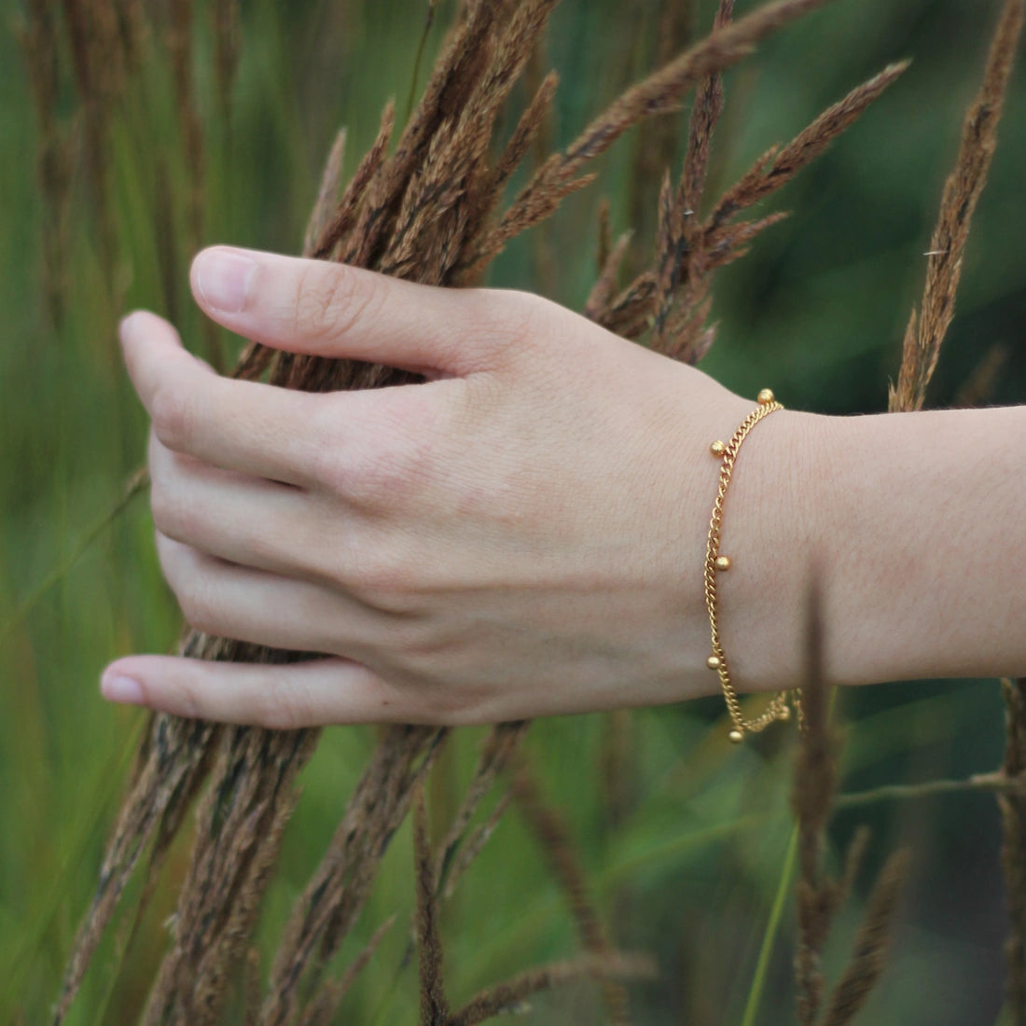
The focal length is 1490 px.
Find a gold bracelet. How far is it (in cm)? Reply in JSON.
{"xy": [724, 566], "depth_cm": 28.0}
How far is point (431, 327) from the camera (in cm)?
28.4
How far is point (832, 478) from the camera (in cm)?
28.0
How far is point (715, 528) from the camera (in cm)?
28.3
